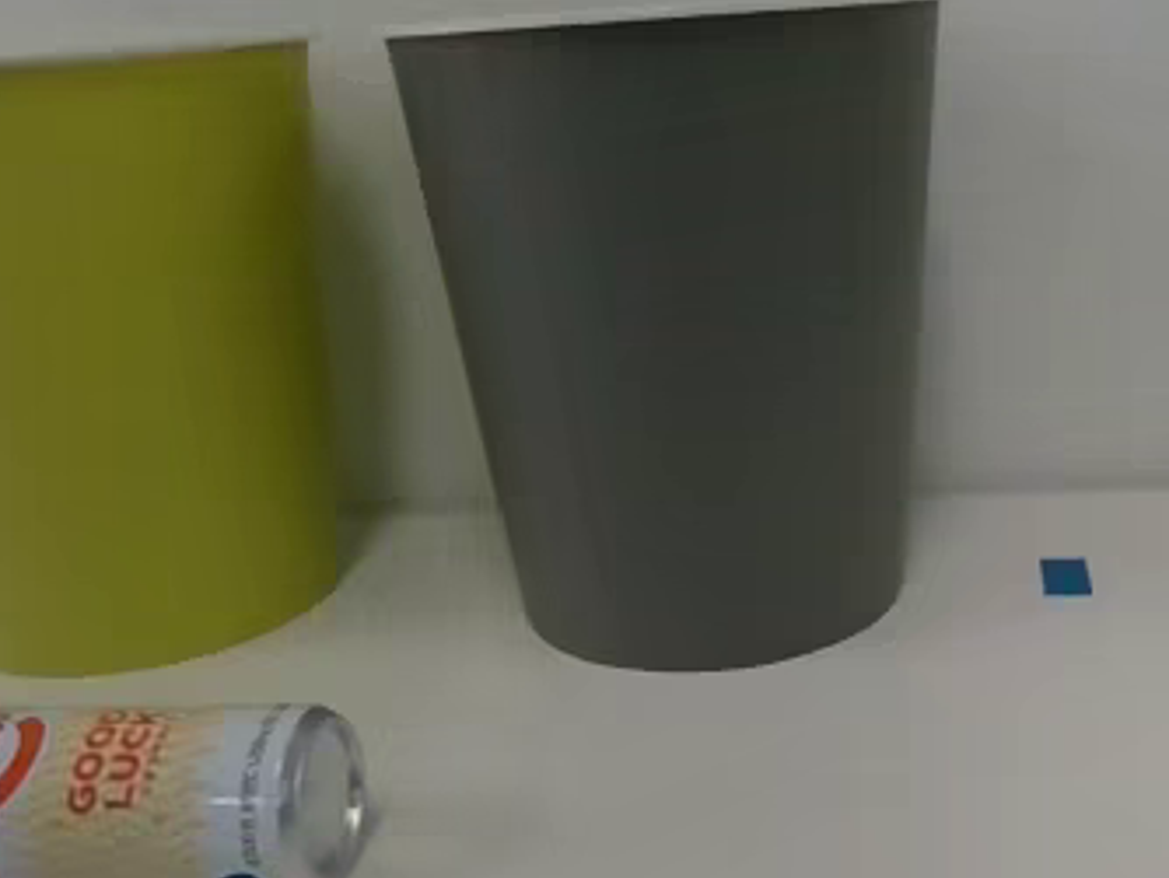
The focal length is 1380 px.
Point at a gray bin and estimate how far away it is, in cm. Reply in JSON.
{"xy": [687, 327], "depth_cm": 45.3}
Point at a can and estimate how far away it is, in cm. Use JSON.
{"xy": [148, 802], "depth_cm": 36.1}
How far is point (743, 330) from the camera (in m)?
0.458
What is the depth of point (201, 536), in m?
0.529
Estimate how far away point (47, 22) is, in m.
0.606
